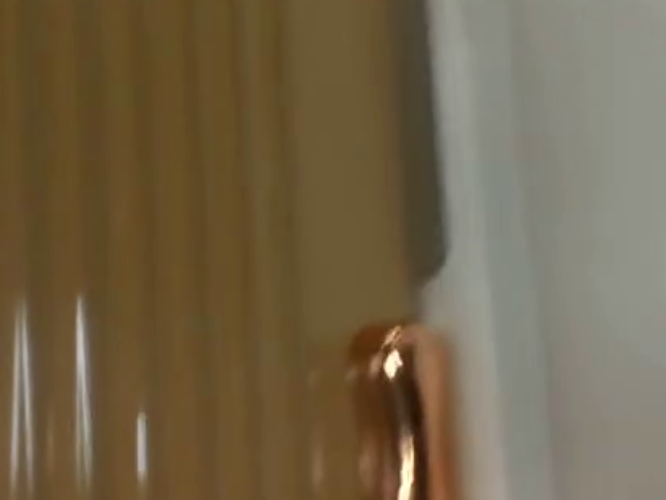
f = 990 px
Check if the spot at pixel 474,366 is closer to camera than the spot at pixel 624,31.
Yes.

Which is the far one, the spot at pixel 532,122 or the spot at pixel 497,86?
spot at pixel 532,122

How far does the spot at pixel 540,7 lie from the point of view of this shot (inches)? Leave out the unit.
8.7

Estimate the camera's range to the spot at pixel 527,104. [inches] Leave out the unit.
8.4

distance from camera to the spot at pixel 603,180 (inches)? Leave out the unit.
8.9

